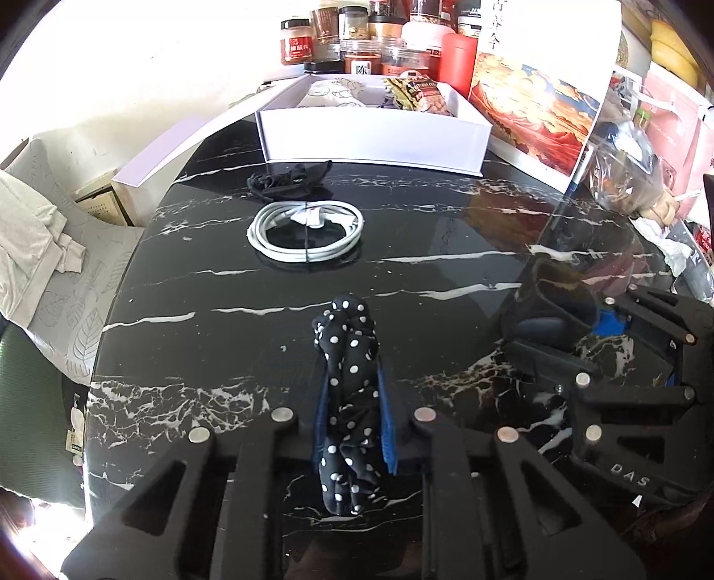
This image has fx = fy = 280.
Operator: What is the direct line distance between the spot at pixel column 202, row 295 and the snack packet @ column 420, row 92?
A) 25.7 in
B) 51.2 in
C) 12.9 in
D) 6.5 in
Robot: C)
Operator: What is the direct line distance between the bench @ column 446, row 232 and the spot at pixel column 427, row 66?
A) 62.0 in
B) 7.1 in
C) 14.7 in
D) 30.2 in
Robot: C)
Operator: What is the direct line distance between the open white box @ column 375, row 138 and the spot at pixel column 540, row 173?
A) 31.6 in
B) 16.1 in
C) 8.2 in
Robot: C)
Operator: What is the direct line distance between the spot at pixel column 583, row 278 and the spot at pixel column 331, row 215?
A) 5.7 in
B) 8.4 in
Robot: B)
